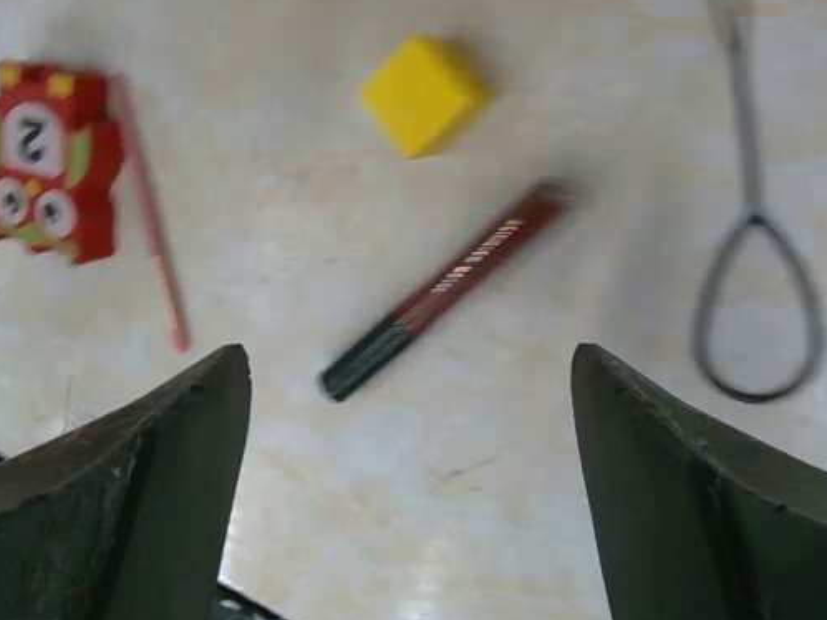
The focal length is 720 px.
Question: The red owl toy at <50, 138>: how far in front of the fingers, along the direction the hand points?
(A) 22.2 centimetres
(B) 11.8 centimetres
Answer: (B) 11.8 centimetres

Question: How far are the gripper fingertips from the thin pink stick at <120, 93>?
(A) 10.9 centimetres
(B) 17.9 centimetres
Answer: (B) 17.9 centimetres

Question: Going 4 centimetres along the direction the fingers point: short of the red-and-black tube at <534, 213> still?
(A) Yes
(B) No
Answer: (A) Yes

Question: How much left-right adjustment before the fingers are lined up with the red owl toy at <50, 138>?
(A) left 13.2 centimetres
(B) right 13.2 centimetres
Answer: (A) left 13.2 centimetres

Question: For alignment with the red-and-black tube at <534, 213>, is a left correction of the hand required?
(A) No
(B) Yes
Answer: (A) No

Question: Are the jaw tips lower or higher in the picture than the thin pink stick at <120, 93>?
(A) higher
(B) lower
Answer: (B) lower

